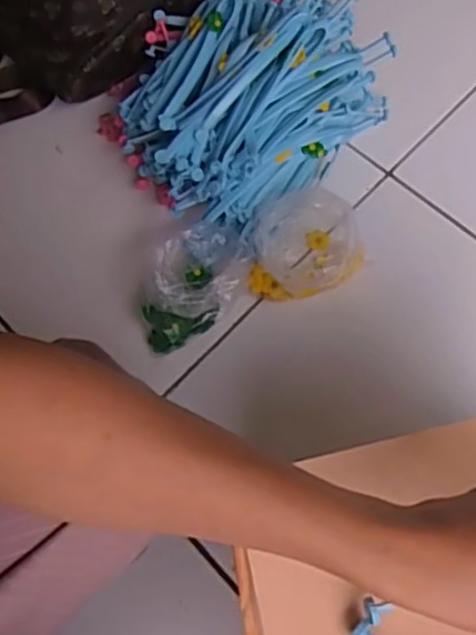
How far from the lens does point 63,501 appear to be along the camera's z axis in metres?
0.300

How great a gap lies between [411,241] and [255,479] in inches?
18.53

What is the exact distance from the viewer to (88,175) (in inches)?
30.34

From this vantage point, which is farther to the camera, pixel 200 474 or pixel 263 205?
pixel 263 205

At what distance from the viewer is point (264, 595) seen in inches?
14.94

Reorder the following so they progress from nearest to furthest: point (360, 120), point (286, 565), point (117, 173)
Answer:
point (286, 565) → point (360, 120) → point (117, 173)

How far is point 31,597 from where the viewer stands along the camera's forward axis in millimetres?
350

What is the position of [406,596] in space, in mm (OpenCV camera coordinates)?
(66, 106, 292)

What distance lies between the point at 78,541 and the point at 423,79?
2.125ft

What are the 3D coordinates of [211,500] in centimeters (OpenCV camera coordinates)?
(-1.1, 7.2, 29.7)

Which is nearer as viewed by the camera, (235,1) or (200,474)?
(200,474)

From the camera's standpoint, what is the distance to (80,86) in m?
0.707

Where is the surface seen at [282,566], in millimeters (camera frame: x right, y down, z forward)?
(23, 125, 381)

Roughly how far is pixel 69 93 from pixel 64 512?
1.733 feet

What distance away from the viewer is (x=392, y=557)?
0.954 ft

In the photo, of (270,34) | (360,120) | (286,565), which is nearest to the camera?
(286,565)

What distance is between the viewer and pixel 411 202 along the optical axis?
28.69 inches

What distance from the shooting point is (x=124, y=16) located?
68.5cm

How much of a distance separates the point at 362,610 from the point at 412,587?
0.089m

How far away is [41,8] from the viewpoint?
26.53 inches

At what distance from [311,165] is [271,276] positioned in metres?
0.121

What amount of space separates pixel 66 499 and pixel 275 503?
0.281 feet

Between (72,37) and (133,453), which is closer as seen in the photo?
(133,453)
